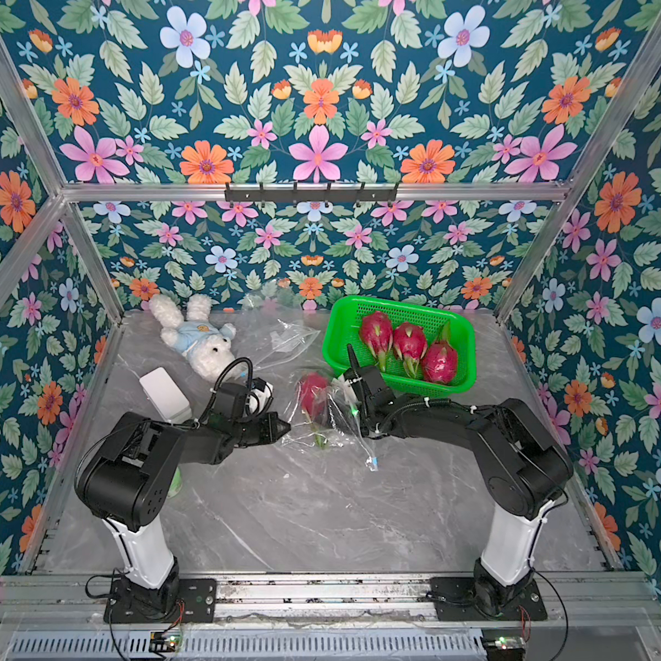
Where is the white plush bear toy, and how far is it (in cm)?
(192, 332), 105.4 cm
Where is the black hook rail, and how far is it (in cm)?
(261, 194), 92.7 cm
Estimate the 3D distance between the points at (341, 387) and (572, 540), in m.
0.558
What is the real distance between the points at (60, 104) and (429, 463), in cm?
109.2
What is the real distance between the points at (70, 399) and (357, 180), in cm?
89.3
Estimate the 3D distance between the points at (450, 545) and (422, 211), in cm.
76.4
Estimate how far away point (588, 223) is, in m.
0.922
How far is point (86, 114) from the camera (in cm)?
82.4
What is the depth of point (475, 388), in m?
0.953
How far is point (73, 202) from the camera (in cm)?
96.3
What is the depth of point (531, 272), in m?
1.111
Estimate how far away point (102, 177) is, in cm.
92.9
